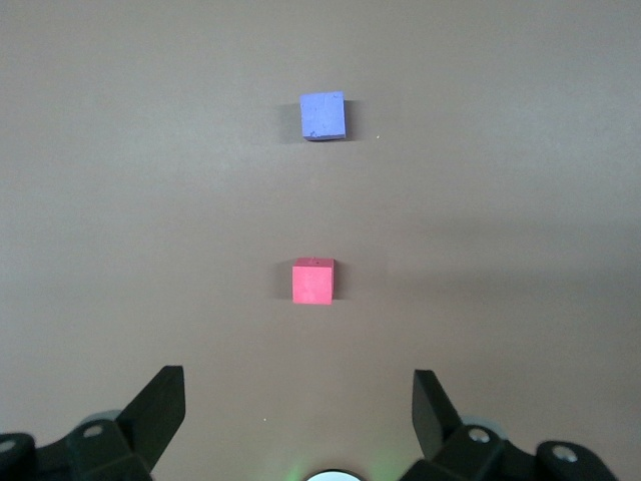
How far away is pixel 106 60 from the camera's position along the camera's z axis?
60.9cm

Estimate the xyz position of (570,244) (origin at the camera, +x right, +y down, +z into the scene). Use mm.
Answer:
(393, -1, 613)

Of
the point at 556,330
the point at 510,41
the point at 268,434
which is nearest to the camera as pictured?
the point at 510,41

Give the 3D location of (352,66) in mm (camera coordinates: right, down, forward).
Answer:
(43, -271, 587)

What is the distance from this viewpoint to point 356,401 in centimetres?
68.5

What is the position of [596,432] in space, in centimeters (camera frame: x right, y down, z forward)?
(47.1, 32.4, 66.5)

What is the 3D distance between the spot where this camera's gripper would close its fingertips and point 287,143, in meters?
0.503

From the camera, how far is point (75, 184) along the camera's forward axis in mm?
648

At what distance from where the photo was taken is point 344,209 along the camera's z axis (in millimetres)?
627

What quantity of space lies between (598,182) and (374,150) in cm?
35.0

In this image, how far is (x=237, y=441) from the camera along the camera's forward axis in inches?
28.14

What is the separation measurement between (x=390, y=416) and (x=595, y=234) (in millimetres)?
453

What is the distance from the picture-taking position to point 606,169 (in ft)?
1.936

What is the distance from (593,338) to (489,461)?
0.685 meters

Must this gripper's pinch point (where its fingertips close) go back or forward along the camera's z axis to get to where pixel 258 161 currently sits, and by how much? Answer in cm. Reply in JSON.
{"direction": "forward", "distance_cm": 45.7}

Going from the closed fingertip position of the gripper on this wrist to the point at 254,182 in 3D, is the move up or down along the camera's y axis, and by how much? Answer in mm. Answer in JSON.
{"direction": "up", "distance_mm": 162}

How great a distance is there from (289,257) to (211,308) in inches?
6.54

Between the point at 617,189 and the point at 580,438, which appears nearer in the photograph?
the point at 617,189

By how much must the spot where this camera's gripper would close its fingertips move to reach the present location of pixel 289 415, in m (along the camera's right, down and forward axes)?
(-0.050, 0.245, 0.534)

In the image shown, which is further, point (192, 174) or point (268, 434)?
point (268, 434)

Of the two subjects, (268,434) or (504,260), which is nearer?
(504,260)

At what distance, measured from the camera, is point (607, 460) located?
67.3 cm

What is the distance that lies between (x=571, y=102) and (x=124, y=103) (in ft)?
2.272

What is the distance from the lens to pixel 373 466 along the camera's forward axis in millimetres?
706

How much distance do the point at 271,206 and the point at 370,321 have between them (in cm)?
25.2

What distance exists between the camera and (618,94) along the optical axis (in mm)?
571

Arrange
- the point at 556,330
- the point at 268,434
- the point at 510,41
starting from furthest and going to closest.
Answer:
the point at 268,434 > the point at 556,330 > the point at 510,41
